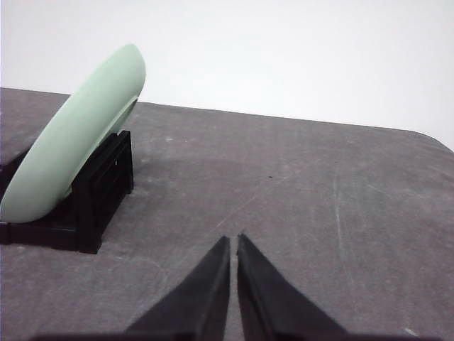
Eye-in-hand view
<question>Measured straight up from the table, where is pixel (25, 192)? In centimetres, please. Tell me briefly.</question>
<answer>Measured up from the table, pixel (25, 192) is at 8.4 cm.</answer>
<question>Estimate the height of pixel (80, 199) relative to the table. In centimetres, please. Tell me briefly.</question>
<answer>Measured up from the table, pixel (80, 199) is at 5.6 cm.</answer>
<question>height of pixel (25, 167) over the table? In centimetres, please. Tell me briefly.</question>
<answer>Measured up from the table, pixel (25, 167) is at 10.5 cm.</answer>
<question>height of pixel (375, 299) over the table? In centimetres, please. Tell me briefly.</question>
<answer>Pixel (375, 299) is 0.0 cm above the table.</answer>
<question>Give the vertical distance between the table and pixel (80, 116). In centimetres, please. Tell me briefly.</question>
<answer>Relative to the table, the height of pixel (80, 116) is 13.7 cm.</answer>
